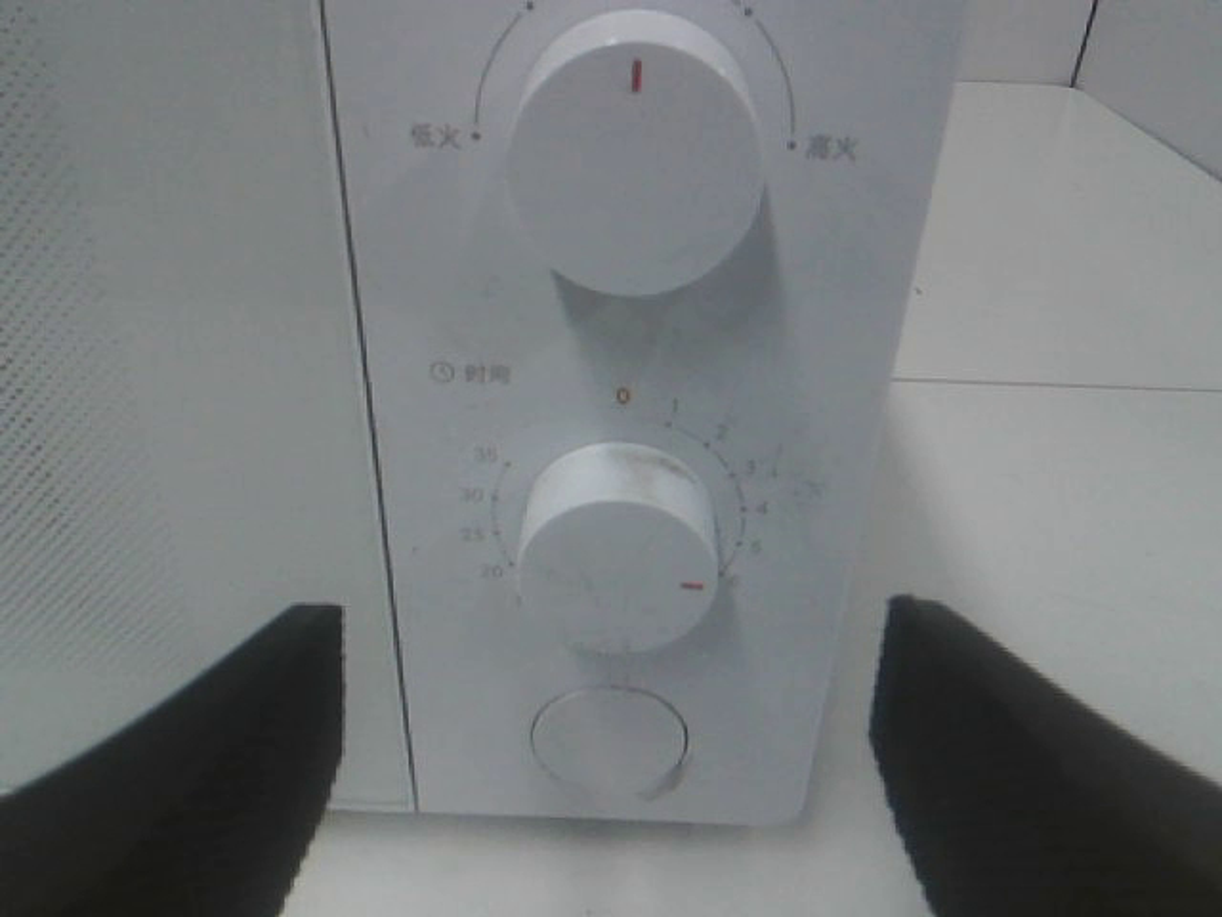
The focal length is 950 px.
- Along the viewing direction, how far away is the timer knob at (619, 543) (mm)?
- About 172 millimeters.
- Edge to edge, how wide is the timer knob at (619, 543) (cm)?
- About 3.6 centimeters.
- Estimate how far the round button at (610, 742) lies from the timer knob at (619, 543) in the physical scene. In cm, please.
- About 7.5 centimeters.
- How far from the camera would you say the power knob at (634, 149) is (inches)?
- About 5.3 inches.
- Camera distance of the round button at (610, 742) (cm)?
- About 22.4 centimeters.
